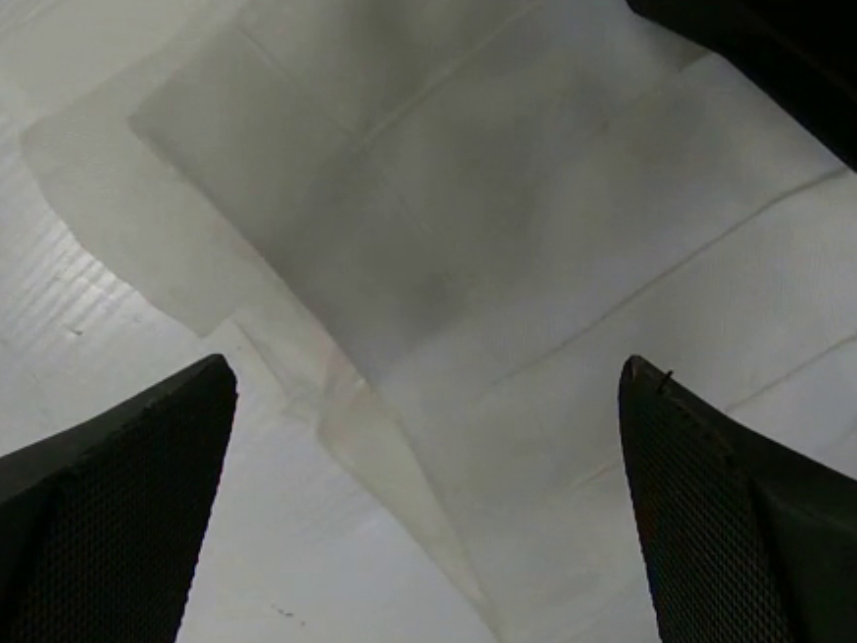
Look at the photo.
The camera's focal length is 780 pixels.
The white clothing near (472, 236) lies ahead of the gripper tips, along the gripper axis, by 8.1 centimetres.
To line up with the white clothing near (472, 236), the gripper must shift right.
